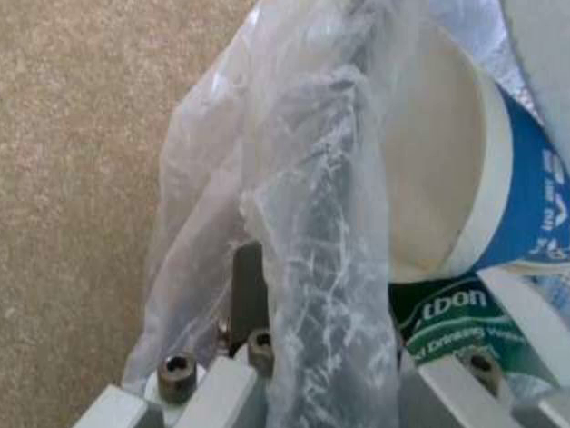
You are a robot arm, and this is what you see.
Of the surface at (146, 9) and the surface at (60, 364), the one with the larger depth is the surface at (146, 9).
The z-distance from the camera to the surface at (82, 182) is 0.342 metres.
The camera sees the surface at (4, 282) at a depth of 0.303 metres.
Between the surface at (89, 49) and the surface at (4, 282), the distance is 0.161 metres.
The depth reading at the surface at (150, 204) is 0.361 metres.
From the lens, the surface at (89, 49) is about 0.370 metres away.
